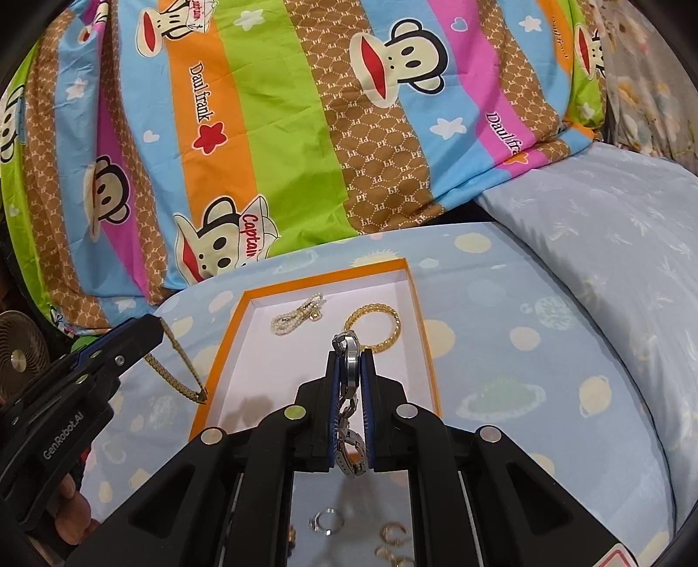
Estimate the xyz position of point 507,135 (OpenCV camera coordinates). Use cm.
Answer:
(29.6, -29.9, 38.3)

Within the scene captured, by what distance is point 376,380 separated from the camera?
93 mm

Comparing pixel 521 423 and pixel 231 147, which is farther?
pixel 231 147

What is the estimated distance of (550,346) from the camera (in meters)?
0.19

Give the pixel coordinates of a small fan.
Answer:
(22,353)

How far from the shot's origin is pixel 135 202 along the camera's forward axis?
47.4cm

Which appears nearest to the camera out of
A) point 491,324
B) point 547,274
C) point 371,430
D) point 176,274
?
point 371,430

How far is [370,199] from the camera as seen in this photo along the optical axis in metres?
0.40

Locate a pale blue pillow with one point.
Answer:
(611, 261)

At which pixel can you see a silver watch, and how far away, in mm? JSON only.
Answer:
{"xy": [349, 392], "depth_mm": 113}

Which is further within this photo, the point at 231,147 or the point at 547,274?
the point at 231,147

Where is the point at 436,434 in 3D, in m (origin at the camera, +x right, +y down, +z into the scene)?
(0.024, 0.039, 0.065)

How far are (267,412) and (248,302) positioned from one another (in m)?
0.16

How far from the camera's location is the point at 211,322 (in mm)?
352

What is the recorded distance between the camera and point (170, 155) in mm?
381

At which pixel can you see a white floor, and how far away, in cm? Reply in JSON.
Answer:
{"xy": [283, 367], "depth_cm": 26.3}

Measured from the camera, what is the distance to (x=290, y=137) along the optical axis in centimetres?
40.5

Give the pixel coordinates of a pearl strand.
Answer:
(296,315)

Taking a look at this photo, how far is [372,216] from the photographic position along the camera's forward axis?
414mm

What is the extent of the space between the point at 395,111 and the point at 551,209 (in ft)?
1.02

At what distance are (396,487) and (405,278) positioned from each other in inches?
8.75

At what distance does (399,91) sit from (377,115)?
72 millimetres

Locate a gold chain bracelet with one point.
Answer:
[374,325]
